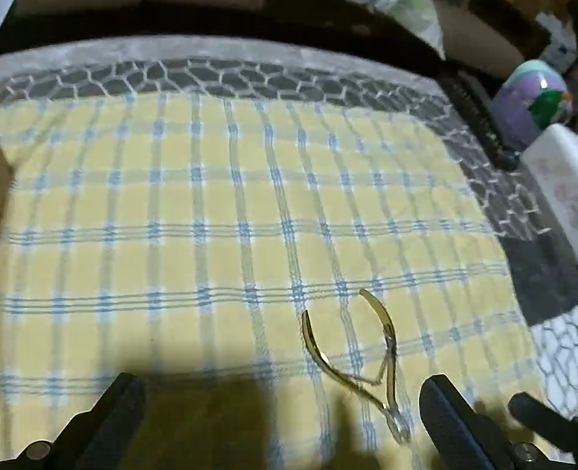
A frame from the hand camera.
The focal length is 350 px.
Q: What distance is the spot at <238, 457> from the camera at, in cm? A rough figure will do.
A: 15 centimetres
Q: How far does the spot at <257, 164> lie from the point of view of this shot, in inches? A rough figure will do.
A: 10 inches
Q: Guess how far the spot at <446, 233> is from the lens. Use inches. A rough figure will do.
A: 11 inches
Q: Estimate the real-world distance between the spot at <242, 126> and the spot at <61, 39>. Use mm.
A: 736 millimetres
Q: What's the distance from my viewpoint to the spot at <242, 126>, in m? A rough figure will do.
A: 0.28 metres
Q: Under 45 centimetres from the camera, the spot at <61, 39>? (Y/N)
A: N
